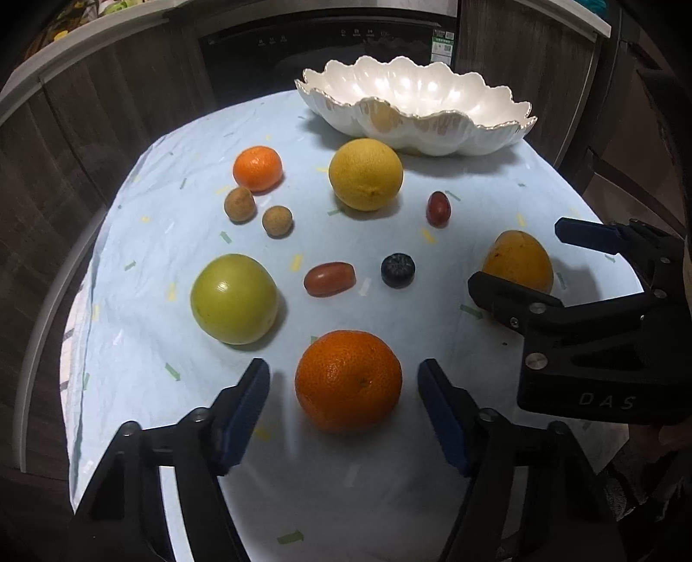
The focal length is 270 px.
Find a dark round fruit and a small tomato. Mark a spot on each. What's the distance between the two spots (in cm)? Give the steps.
Dark round fruit: at (398, 269), depth ~ 15.5 cm
Small tomato: at (329, 278), depth ~ 15.3 cm
Gap in the image plane ~ 4.1 cm
Depth gap = 15.5 - 15.3 = 0.2 cm
Straight-line distance = sqrt(gap in the image plane**2 + depth gap**2) = sqrt(4.1**2 + 0.2**2) = 4.1 cm
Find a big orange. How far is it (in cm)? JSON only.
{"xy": [348, 381], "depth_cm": 9.5}
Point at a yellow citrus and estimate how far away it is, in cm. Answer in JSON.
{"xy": [365, 174], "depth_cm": 16.1}
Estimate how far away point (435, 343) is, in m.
0.14
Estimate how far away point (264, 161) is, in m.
0.20
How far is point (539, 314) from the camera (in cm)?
7.5
